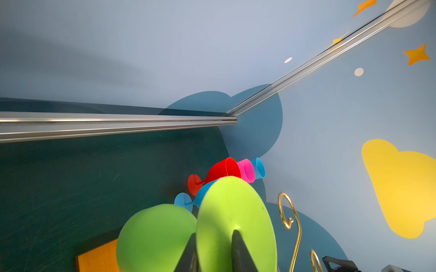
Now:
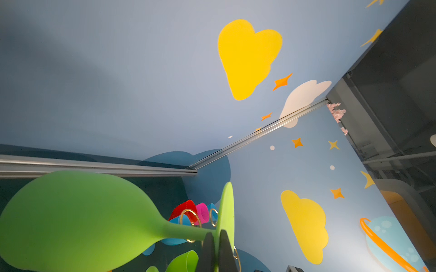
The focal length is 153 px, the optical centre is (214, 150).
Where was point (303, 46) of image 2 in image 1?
out of view
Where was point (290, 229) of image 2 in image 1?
[370, 192]
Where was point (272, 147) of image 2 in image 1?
[358, 72]
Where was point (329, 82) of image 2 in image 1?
out of view
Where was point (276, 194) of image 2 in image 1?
[355, 145]
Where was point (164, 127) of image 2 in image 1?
[175, 39]
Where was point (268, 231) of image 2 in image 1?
[334, 191]
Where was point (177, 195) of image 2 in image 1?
[214, 148]
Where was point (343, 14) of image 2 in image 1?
out of view
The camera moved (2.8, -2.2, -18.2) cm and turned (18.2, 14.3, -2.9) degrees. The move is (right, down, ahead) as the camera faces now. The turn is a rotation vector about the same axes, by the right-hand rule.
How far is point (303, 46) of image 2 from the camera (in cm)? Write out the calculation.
Same point in image 1: out of view, so can't triangulate
Depth ≈ 35.0 cm
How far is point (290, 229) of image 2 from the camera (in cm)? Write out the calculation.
Same point in image 1: (370, 192)
Lens distortion: small, but non-square pixels can throw off triangulation
Depth ≈ 81.4 cm
